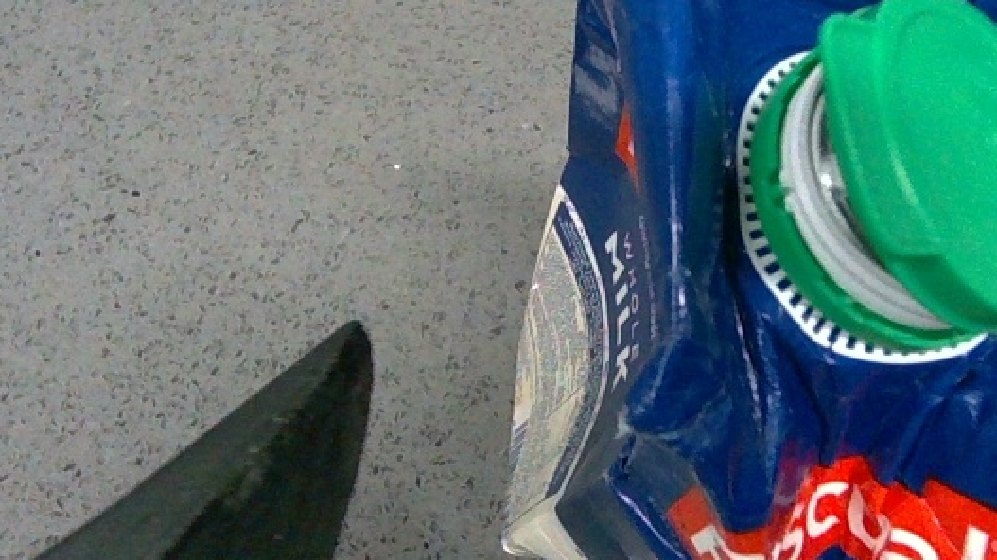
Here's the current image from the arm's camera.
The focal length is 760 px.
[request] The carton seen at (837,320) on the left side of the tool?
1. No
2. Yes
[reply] 1.
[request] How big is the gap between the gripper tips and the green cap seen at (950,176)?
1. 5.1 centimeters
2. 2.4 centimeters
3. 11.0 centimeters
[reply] 1.
